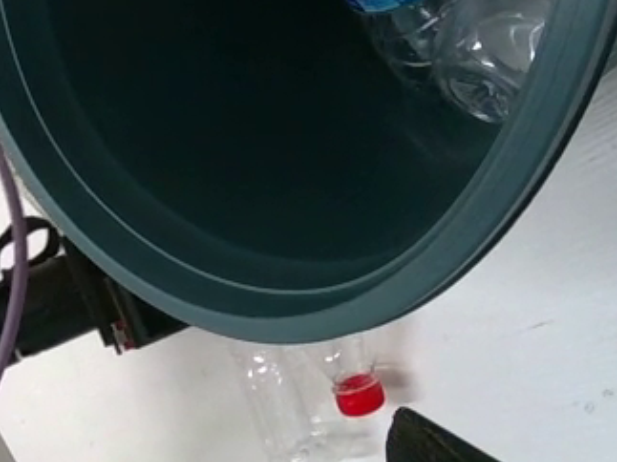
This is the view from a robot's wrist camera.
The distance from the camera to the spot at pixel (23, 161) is 27.7 cm.
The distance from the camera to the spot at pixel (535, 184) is 17.5 cm.
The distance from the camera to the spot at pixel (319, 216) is 28.8 cm.
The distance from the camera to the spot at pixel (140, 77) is 31.3 cm.
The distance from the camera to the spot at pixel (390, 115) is 36.5 cm.
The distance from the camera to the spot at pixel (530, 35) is 31.2 cm.
